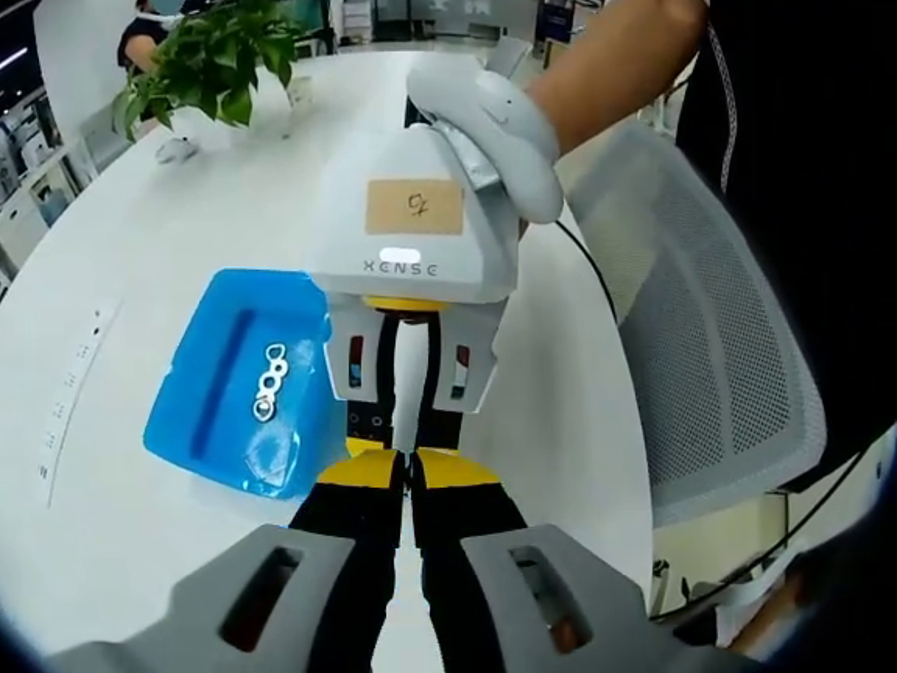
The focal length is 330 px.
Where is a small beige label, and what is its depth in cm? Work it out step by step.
Location: (421, 206)
Edges: (368, 207), (461, 207)
Apparent size = 461 - 368 = 93 px
Physical size ≈ 2.5 cm
Depth = focal length · physical size / apparent size = 330 · 2.5 / 93 = 8.9 cm
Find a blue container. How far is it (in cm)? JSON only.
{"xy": [248, 416], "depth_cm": 22.7}
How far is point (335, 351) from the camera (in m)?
0.161
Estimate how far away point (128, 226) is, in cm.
40.7
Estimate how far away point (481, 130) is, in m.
0.079
